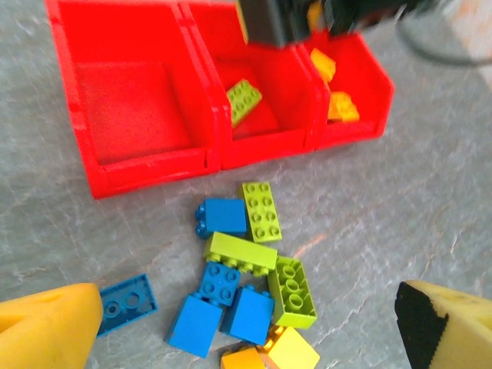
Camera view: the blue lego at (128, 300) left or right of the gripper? Left.
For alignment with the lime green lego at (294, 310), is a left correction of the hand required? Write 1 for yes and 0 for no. 0
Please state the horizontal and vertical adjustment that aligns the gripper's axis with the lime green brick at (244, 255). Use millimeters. 1 mm to the left; 105 mm down.
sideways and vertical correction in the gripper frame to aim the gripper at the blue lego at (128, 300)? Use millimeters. 95 mm to the left; 119 mm down.
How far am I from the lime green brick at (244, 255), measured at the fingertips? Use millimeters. 182 mm.
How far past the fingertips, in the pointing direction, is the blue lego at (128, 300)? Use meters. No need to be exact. 0.11 m.
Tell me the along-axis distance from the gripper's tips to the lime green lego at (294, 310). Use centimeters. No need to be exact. 12 cm.
